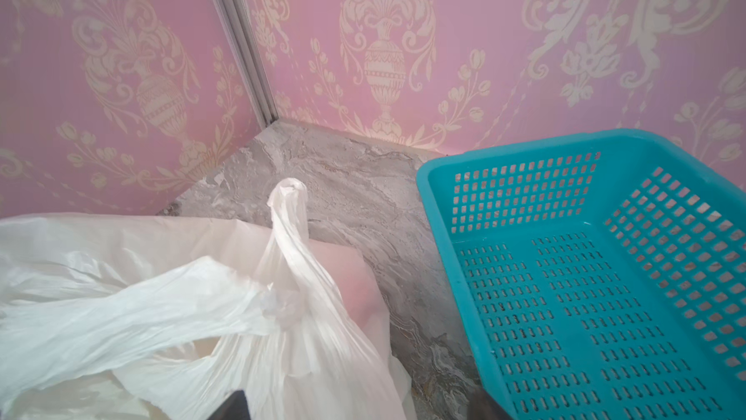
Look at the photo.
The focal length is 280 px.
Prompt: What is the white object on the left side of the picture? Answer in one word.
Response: Bag

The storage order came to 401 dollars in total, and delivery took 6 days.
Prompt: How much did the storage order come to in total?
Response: The storage order came to 401 dollars.

Prompt: What move do the gripper fingers need, in their own frame, to reach the basket @ (516, 150) in inches?
Response: 7.3 to the right, then 1.4 up, then 10.8 forward

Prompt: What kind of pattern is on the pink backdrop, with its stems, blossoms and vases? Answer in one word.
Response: Floral

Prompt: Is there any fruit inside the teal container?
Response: No, it's empty.

